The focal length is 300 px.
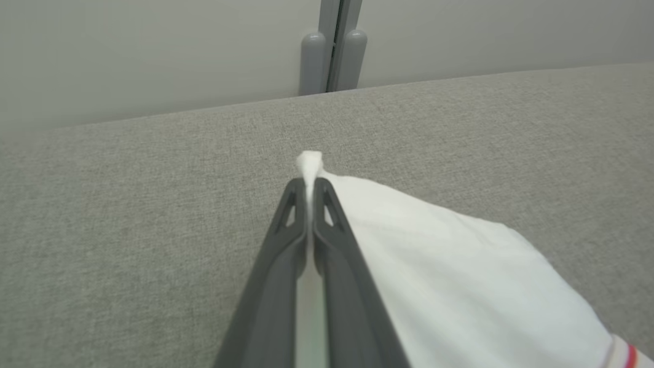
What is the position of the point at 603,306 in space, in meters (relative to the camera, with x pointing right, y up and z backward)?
(0.132, -0.059, -0.145)

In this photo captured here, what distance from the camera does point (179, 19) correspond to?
1.269ft

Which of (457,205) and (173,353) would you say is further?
(457,205)

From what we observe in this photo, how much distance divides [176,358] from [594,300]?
0.191 metres

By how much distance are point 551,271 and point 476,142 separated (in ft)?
0.293

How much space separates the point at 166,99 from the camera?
492 mm

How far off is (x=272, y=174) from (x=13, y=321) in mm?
132

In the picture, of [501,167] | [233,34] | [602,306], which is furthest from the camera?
[233,34]

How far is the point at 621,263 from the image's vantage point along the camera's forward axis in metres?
0.159

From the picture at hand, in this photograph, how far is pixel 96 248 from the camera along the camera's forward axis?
140 mm

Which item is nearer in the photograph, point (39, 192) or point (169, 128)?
point (39, 192)

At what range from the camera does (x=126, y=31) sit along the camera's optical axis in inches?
15.02

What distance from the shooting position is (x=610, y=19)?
55.5 centimetres

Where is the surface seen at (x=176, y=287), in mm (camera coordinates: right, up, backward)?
(-67, -46, -133)

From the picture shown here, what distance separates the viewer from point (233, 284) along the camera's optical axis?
13.6 centimetres

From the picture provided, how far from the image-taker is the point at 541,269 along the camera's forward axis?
152 mm

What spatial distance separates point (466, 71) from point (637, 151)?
44.3 centimetres

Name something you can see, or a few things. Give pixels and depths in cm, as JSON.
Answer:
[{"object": "post", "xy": [328, 45], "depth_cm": 48.5}]
